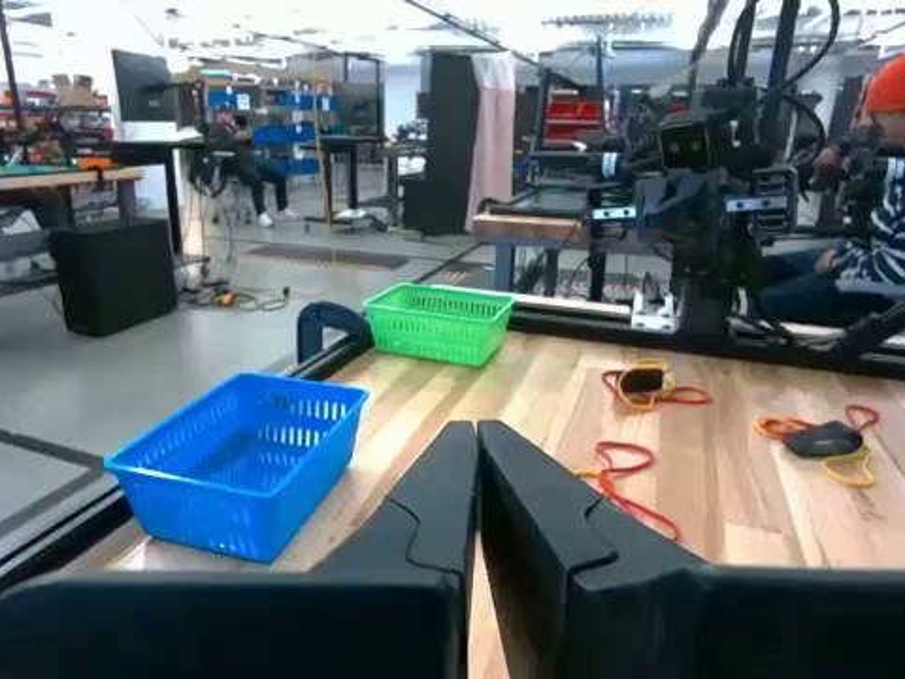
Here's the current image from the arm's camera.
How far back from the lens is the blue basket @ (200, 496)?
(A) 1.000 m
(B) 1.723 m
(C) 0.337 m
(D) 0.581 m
(C)

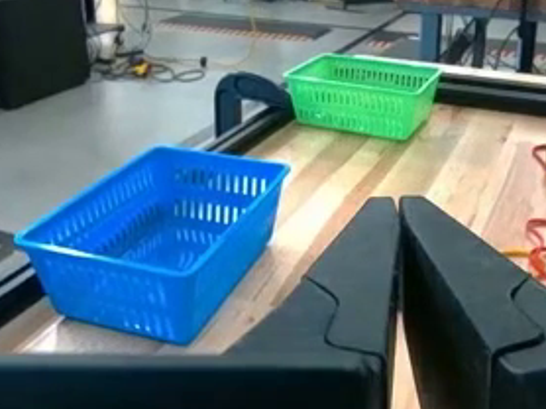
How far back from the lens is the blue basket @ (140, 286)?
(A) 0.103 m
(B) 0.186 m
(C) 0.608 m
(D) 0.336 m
(D)

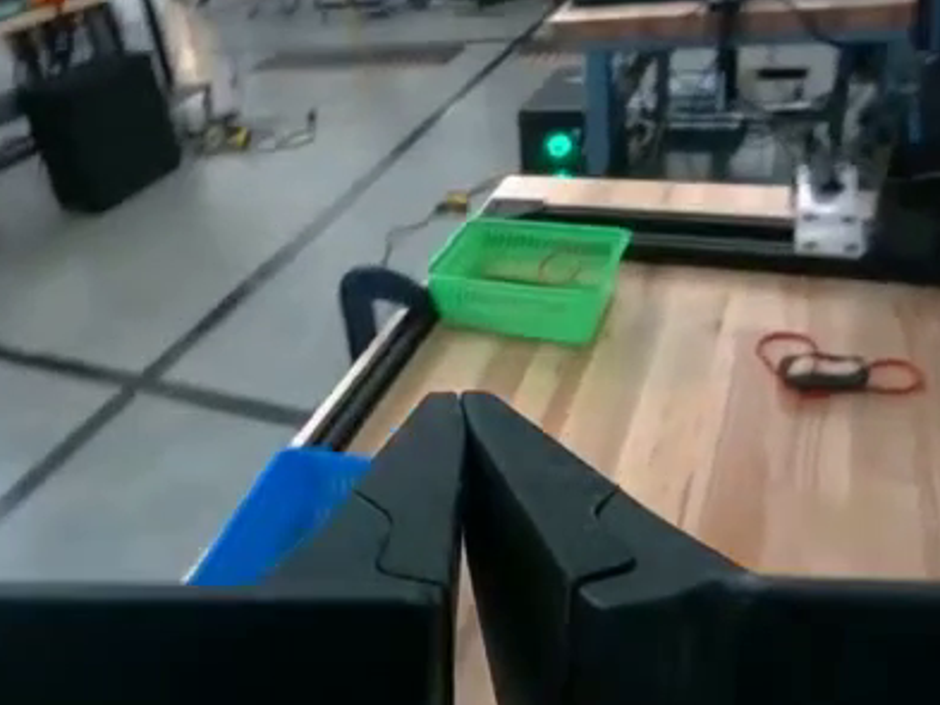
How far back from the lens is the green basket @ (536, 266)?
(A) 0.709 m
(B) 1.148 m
(A)

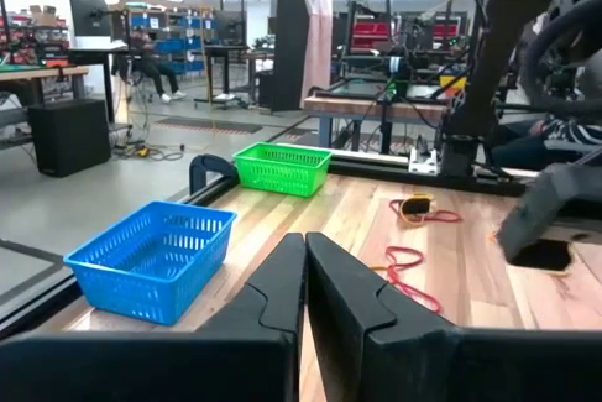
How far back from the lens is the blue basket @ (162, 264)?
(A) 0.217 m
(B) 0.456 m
(B)

